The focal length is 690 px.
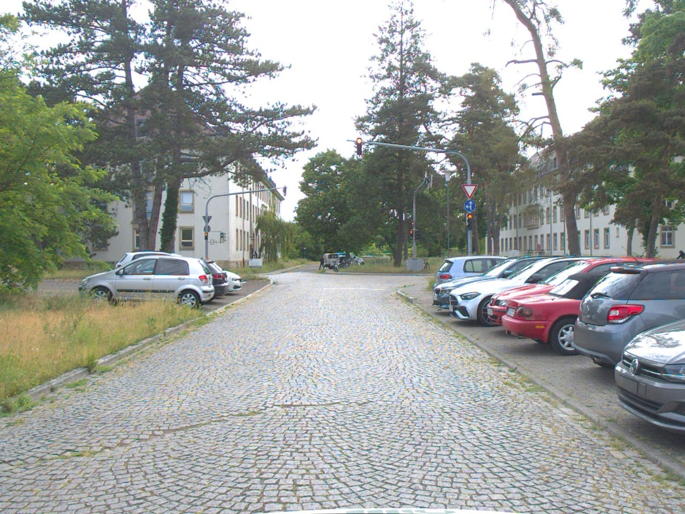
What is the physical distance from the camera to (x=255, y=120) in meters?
41.5

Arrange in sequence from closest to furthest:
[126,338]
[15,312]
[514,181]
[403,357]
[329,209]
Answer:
[403,357]
[126,338]
[15,312]
[514,181]
[329,209]

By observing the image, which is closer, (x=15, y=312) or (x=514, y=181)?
(x=15, y=312)

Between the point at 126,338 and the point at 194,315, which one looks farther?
the point at 194,315

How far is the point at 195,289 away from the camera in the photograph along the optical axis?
19.9 meters

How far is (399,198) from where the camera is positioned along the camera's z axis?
61.4 meters

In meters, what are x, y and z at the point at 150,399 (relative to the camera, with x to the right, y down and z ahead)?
(-2.10, 1.49, 7.65)

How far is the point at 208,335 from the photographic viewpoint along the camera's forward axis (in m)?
14.0

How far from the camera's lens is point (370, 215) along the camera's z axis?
202 feet

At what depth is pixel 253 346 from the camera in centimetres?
1183

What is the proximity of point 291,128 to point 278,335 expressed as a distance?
102 ft

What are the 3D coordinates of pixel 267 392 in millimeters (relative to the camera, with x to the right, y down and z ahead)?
(-842, 1460, 7835)

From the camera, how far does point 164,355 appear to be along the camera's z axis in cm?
1143

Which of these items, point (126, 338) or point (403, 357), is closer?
point (403, 357)

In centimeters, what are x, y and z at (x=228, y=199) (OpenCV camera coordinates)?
(-1127, -545, 6885)

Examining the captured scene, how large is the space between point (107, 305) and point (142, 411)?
464 inches

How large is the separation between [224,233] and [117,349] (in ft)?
160

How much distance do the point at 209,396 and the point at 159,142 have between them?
3178 cm

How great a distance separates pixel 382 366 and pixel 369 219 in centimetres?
5220

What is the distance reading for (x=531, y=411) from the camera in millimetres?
7113

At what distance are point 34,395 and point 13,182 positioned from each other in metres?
12.1

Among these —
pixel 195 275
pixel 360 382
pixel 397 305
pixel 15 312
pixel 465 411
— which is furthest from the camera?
pixel 397 305

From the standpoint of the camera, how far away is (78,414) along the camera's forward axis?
23.5ft
